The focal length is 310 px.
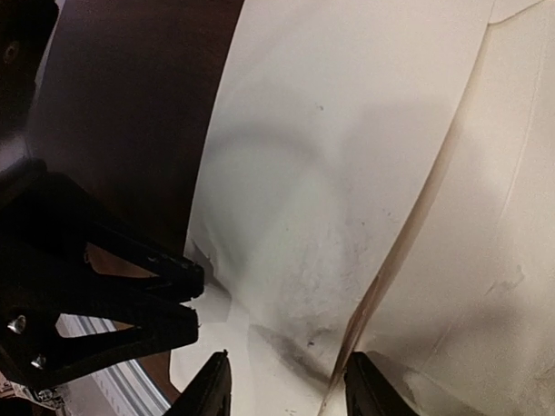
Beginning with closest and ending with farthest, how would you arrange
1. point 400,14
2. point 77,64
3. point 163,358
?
point 400,14 < point 163,358 < point 77,64

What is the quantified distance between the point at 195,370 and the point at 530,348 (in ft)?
0.490

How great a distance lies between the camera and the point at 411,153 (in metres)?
0.079

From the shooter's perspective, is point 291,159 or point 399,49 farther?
point 291,159

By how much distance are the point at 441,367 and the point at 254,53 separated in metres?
0.128

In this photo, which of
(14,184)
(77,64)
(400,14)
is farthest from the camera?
(77,64)

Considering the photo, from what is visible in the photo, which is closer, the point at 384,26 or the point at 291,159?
the point at 384,26

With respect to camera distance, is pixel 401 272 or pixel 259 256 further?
pixel 259 256

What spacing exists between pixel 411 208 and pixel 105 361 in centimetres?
11.6

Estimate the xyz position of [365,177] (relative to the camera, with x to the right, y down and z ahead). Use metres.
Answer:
(0.026, -0.009, 0.088)

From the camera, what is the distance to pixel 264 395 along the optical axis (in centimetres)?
11.6

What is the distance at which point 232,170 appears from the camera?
11.8 cm

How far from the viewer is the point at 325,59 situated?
0.301 ft

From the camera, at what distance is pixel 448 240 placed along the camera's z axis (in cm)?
7.5

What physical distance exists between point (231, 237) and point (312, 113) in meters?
0.057

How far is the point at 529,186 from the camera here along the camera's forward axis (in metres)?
0.061

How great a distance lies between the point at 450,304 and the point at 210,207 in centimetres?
9.7

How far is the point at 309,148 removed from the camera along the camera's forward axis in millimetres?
98

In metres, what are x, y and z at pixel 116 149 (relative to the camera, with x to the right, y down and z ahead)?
(-0.104, -0.037, 0.178)

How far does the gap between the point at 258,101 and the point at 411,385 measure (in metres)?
0.113

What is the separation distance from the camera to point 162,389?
0.579ft

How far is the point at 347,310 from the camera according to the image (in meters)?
0.094

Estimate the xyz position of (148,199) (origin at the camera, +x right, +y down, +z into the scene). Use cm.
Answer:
(-7.0, -0.5, 15.7)
